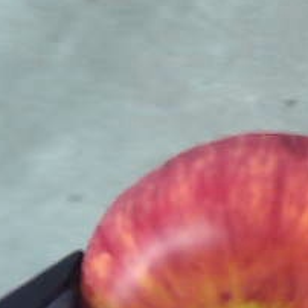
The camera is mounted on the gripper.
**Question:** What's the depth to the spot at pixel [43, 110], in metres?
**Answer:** 0.401 meters

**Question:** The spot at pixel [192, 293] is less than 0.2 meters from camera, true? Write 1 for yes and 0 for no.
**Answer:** 1

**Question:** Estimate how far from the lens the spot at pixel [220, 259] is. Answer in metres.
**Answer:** 0.109 meters

